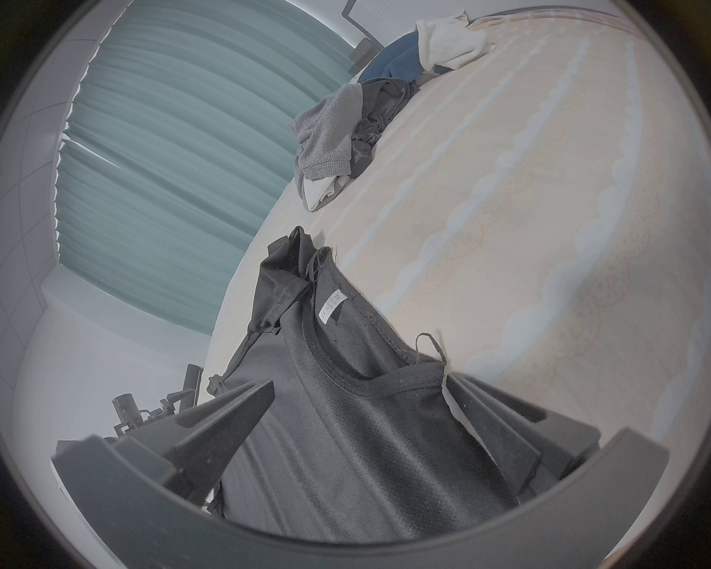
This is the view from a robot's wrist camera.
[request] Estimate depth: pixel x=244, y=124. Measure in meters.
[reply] about 0.964 m
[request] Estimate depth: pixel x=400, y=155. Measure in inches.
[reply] about 8.3 in
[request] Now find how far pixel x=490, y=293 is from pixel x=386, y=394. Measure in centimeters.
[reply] about 8.0 cm
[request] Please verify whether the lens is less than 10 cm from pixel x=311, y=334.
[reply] nope
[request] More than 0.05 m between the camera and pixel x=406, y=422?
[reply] yep
